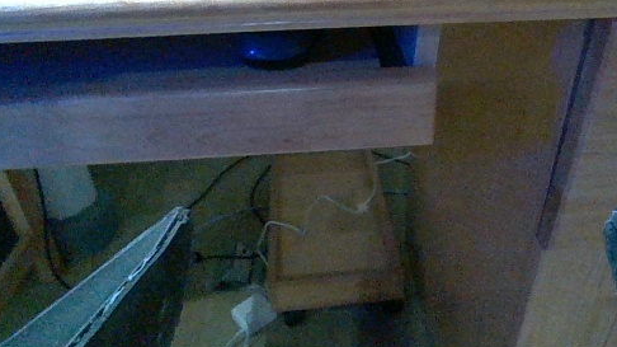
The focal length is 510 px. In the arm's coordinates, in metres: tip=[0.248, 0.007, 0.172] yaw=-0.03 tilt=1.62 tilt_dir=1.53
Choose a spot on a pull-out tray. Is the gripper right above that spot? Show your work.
Pull-out tray: at (187, 115)
Spot straight below the gripper: (392, 270)
Gap right in the image ≈ -0.103 m
Gap up in the image ≈ 0.174 m
Image right, in the arm's axes = (cos(yaw), sin(yaw)) = (cos(-0.03), sin(-0.03)) = (1.000, -0.030)
Image up, in the arm's axes = (-sin(yaw), cos(yaw)) = (0.030, 1.000)
Move = gap right · image right + gap up · image up = -0.103 · (1.000, -0.030) + 0.174 · (0.030, 1.000) = (-0.098, 0.177) m
Goal = tip + move = (0.248, 0.007) + (-0.098, 0.177) = (0.150, 0.184) m
Distance to move = √((-0.098)² + 0.177²) = 0.202 m
Lined up (within 0.02 m)? 0.202 ≥ 0.02, so no
